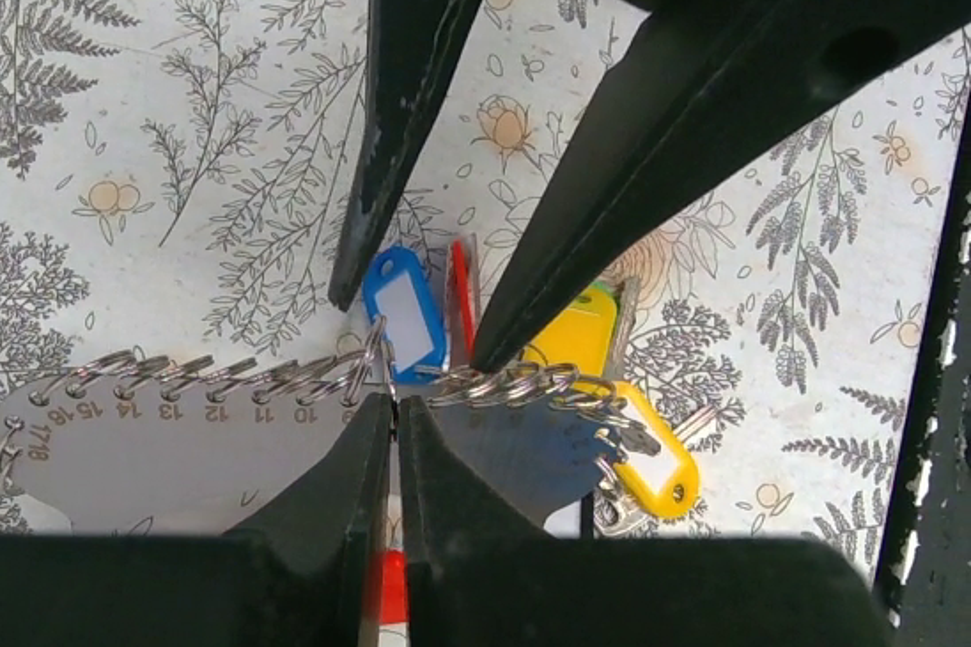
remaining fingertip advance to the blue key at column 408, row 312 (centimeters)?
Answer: It's 5.0 centimeters.
